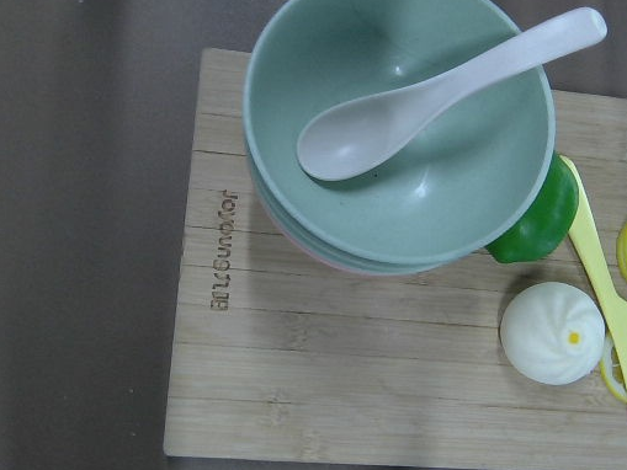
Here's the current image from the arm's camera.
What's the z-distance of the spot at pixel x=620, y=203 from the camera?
36.4 centimetres.
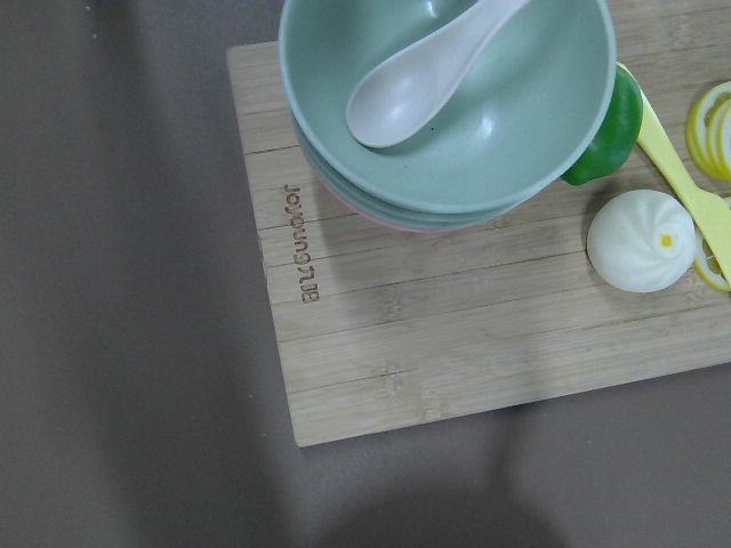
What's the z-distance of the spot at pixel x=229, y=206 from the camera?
32.0 centimetres.
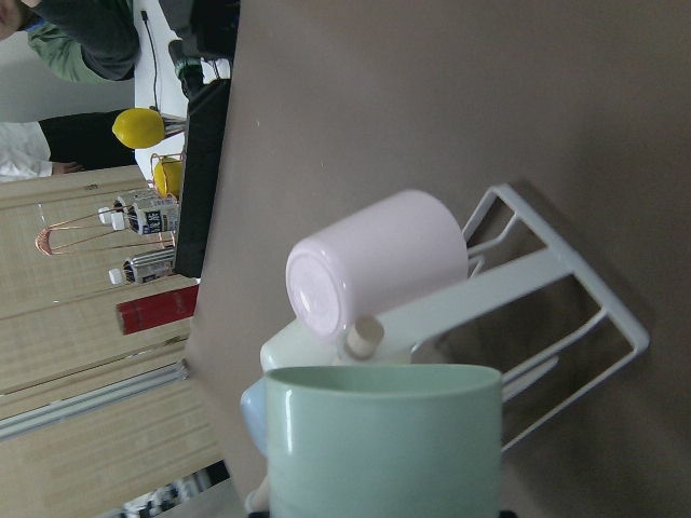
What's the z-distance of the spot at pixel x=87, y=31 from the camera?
110.1 centimetres.
